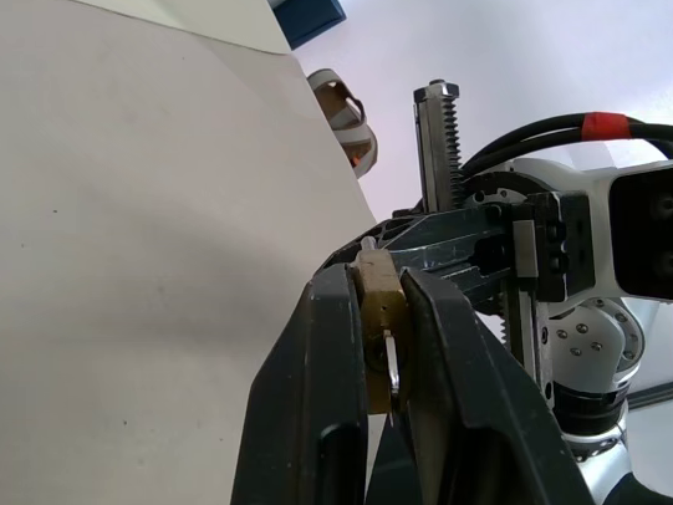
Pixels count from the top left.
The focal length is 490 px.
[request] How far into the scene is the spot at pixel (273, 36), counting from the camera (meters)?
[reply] Measured from the camera, the spot at pixel (273, 36) is 0.60 meters away.
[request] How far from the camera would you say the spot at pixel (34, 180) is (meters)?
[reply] Relative to the camera, the spot at pixel (34, 180) sits at a depth of 0.21 meters.
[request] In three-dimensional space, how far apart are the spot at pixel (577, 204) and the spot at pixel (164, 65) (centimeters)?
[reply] Taking depth into account, the spot at pixel (577, 204) and the spot at pixel (164, 65) are 30 centimeters apart.
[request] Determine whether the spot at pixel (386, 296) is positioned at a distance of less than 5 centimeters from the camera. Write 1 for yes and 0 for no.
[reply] 0
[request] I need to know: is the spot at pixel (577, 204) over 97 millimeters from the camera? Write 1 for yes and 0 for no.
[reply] 1
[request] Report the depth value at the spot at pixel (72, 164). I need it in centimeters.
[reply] Measured from the camera, the spot at pixel (72, 164) is 23 centimeters away.
